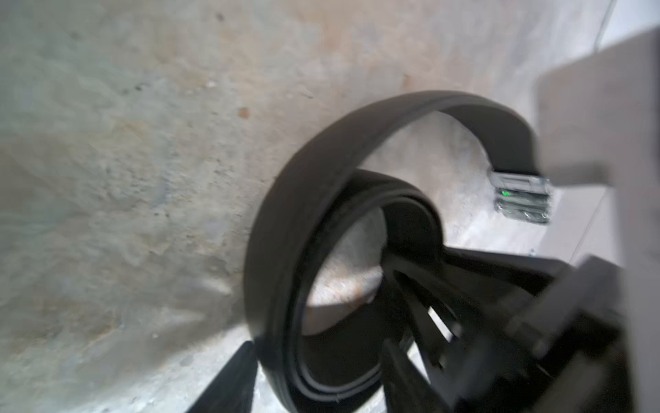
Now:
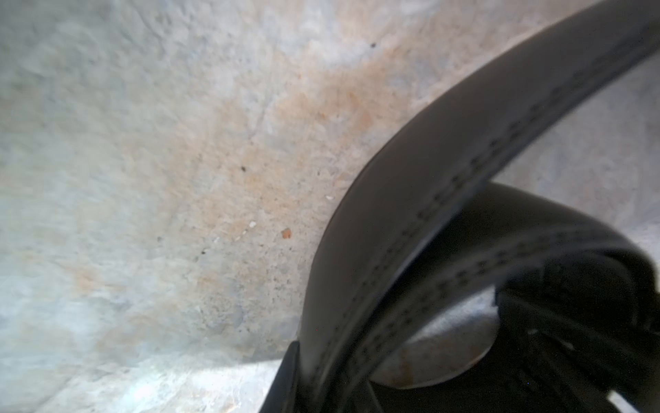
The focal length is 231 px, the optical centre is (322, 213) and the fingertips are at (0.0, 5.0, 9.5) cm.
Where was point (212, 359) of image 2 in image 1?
[101, 249]
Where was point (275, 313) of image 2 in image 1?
[207, 202]
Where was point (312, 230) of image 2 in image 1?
[268, 120]
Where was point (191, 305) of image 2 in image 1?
[93, 156]
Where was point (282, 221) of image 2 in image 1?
[243, 97]
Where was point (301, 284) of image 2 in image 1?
[243, 176]
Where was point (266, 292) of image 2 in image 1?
[204, 172]
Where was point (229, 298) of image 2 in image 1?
[154, 165]
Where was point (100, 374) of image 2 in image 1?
out of view
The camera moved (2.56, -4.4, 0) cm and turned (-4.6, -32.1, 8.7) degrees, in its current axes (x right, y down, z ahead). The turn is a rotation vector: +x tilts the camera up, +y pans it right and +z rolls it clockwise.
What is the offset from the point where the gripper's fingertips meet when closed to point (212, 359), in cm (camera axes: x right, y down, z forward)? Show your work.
Match in image 1: (101, 249)
Lens distortion: small
Corrected for the turn = (101, 249) rotated by (4.6, 32.1, -8.7) degrees = (279, 239)
Disparity in y = 239 - 359 = -120 px
Pixels from centre = 239 - 213 = 26 px
Depth = (focal length * move down - pixels from centre * move ahead) / disparity = (231 * (-4.4) - 26 * 0) / (-120) = (-1016.4 - 0) / (-120) = -1016.4 / (-120) = 8.5 cm
Right of the camera ≈ -4.0 cm
Down from the camera ≈ 5.0 cm
From the fingertips = (right, down, depth) - fingertips = (-4.0, 5.0, 8.5) - (0.0, 5.0, 9.5) = (-4.0, 0.0, -1.0) cm
Is that point where the fingertips would close? maybe
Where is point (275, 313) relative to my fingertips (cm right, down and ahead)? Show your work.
Match in image 1: (207, 202)
Lens distortion: small
Corrected for the turn = (207, 202) rotated by (4.6, 32.1, -8.7) degrees = (343, 191)
Disparity in y = 191 - 313 = -122 px
Pixels from centre = 191 - 213 = -22 px
Depth = (focal length * move down - pixels from centre * move ahead) / disparity = (231 * (-4.4) - (-22) * 0) / (-122) = (-1016.4 - 0) / (-122) = -1016.4 / (-122) = 8.3 cm
Right of the camera ≈ -1.7 cm
Down from the camera ≈ 3.3 cm
From the fingertips = (right, down, depth) - fingertips = (-1.7, 3.3, 8.3) - (0.0, 5.0, 9.5) = (-1.7, -1.7, -1.2) cm
Is that point where the fingertips would close? no
